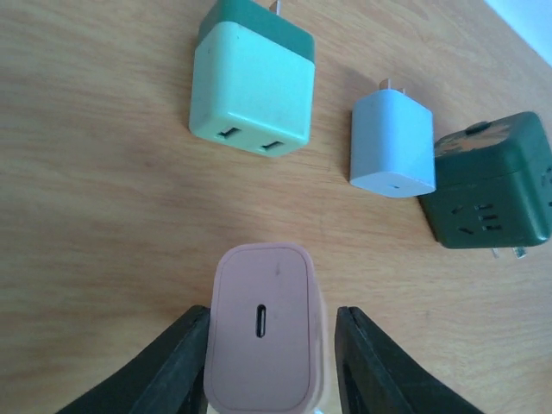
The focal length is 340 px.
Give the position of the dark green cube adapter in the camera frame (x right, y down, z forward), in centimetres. [10.9, -1.0, 16.7]
